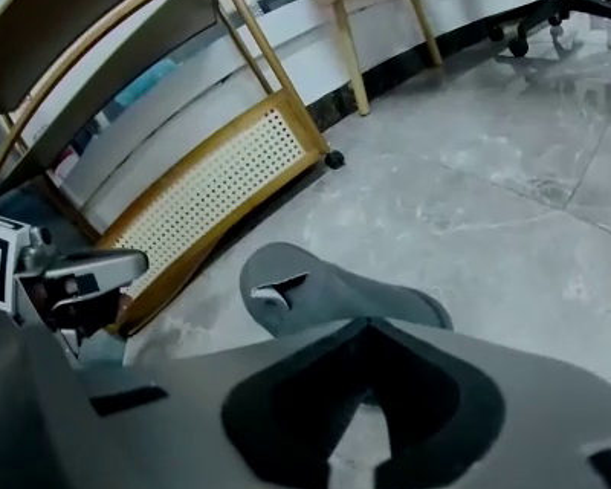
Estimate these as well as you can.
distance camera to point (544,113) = 210 millimeters
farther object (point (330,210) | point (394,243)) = point (330,210)
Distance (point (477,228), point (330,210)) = 239 millimeters
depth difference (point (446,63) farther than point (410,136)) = 198 millimeters
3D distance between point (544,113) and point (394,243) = 363 millimeters
